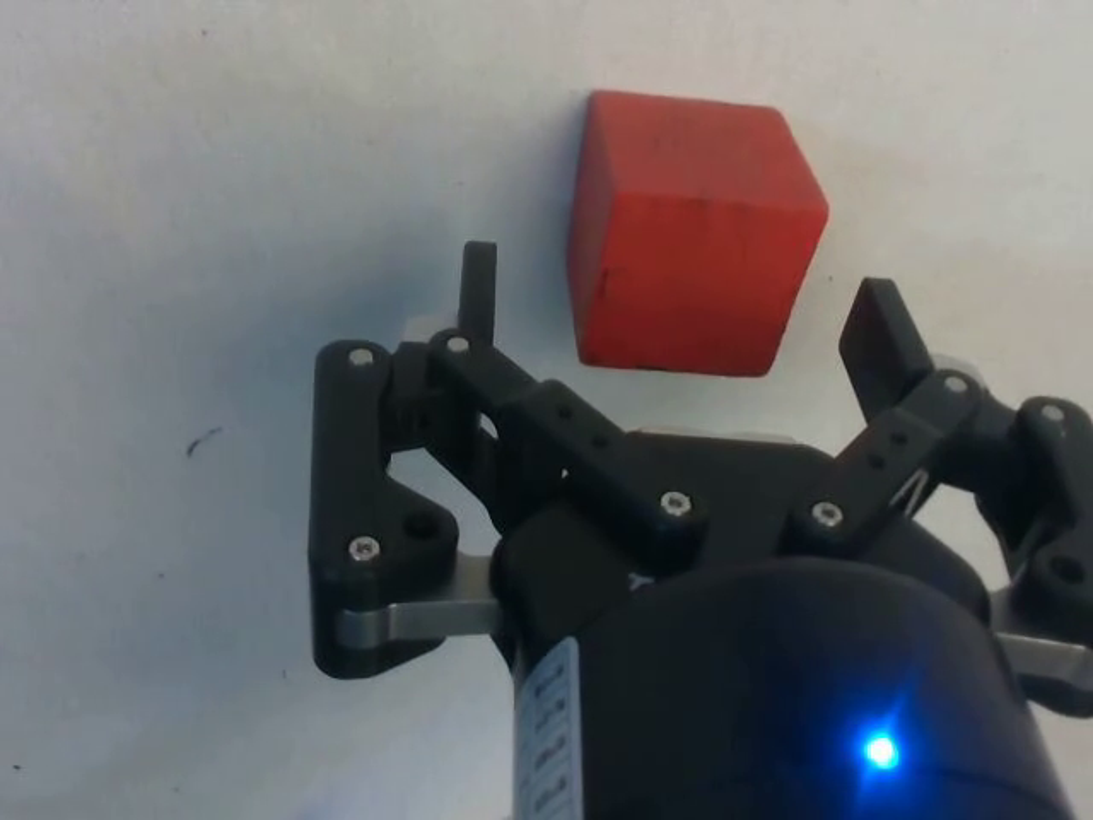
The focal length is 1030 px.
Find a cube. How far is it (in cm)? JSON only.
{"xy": [692, 229], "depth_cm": 22.8}
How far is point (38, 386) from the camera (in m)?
0.308
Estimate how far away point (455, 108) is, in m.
0.259
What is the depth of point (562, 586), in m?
0.135
